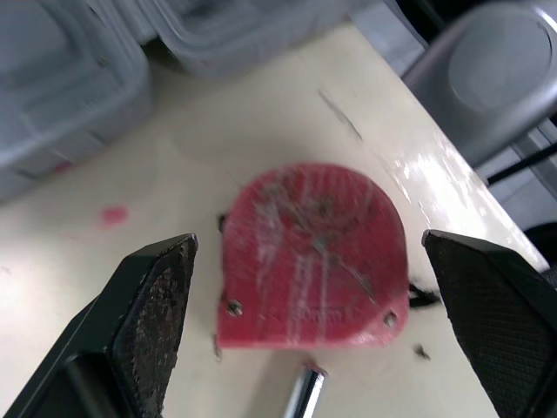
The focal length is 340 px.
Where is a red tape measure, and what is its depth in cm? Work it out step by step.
Pixel: (309, 252)
Edges: (222, 256), (406, 256)
Span in pixels = 406 - 222 = 184 px
True span ≈ 5.1 cm
Depth = focal length × true span / span in pixels = 340 × 5.1 / 184 = 9.4 cm
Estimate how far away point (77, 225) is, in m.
0.112
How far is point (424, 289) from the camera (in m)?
0.111
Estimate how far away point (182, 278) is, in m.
0.089
